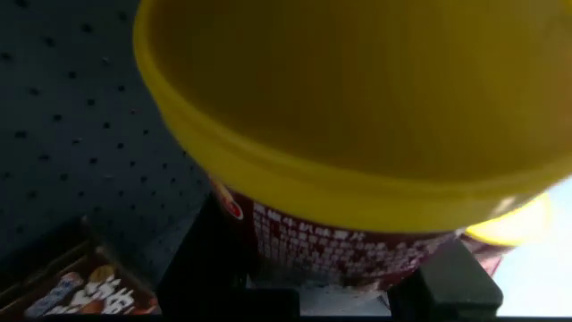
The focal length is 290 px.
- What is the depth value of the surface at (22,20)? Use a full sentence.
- The distance between the lens and the surface at (22,20) is 18.8cm.
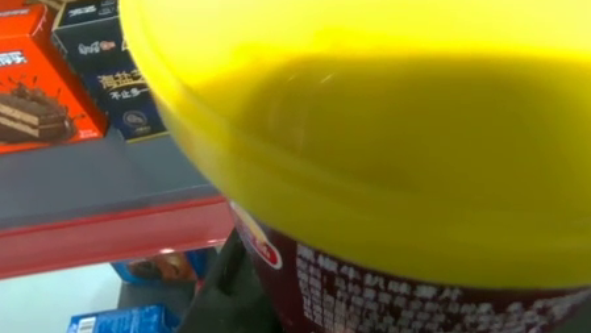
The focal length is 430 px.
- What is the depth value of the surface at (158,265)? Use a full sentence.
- The distance between the lens and the surface at (158,265) is 70.5cm.
